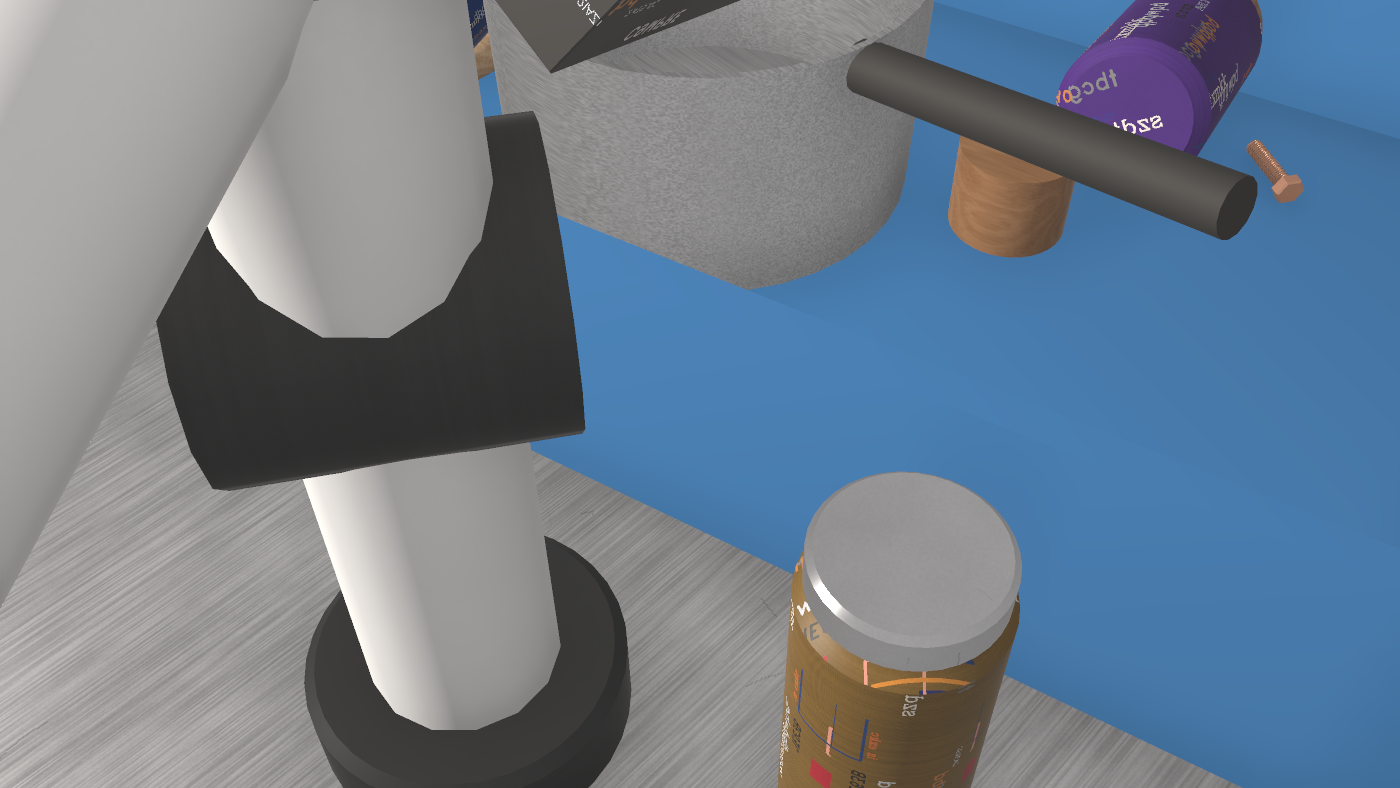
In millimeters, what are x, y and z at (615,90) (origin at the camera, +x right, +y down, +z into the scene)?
(-33, -120, 539)

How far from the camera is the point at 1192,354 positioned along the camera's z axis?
58.4cm

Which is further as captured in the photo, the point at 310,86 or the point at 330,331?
the point at 330,331

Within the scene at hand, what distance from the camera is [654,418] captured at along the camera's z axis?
1.617ft

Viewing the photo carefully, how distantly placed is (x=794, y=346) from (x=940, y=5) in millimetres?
416

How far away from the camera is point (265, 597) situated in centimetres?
50.6

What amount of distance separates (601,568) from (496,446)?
0.182 meters

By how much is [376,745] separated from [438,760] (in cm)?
2.1

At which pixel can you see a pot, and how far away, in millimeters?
[804,135], 557 millimeters

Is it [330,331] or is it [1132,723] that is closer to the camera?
[330,331]

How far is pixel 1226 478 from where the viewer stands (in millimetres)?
537

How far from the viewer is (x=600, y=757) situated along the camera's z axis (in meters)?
0.446

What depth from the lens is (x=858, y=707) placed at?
1.174ft

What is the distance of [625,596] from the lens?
0.505 m

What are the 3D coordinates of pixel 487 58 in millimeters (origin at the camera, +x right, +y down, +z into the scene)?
(-111, -175, 711)

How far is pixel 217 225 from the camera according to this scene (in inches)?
11.07

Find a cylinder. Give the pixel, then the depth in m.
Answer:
(1006, 202), 0.605 m

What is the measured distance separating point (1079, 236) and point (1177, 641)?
0.865 ft

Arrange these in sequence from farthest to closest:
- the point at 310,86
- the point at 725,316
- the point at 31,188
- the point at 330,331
1. the point at 725,316
2. the point at 330,331
3. the point at 310,86
4. the point at 31,188
